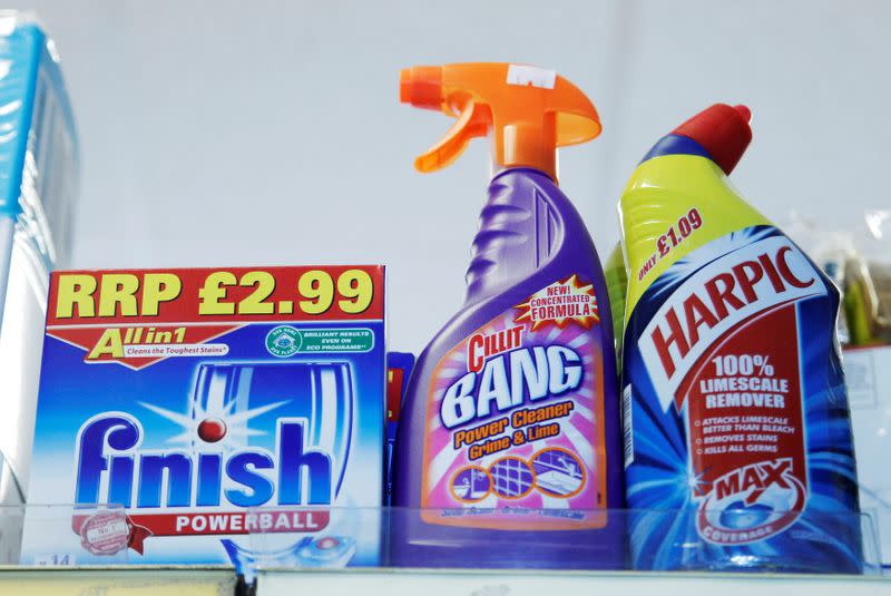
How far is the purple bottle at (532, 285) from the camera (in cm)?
89.5
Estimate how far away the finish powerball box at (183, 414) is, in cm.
89.5
